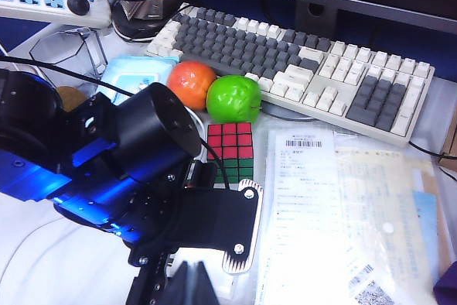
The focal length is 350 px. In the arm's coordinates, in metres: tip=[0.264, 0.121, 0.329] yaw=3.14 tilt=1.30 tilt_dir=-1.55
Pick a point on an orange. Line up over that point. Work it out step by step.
Orange: pixel (192, 82)
Going straight down, the gripper lands: below the image
Gap right in the image: about -0.064 m
Gap up in the image: about 0.357 m
Image right, in the arm's axes = (cos(yaw), sin(yaw)) = (cos(3.14), sin(3.14)) = (-1.000, 0.002)
Image up, in the arm's axes = (-sin(yaw), cos(yaw)) = (-0.002, -1.000)
Move = gap right * image right + gap up * image up = -0.064 * (-1.000, 0.002) + 0.357 * (-0.002, -1.000) = (0.063, -0.357) m
New position = tip + move = (0.264, 0.121) + (0.063, -0.357) = (0.327, -0.236) m
Distance to move = sqrt(0.063^2 + (-0.357)^2) = 0.363 m
Lined up already (within 0.02 m)? 0.363 >= 0.02, so no
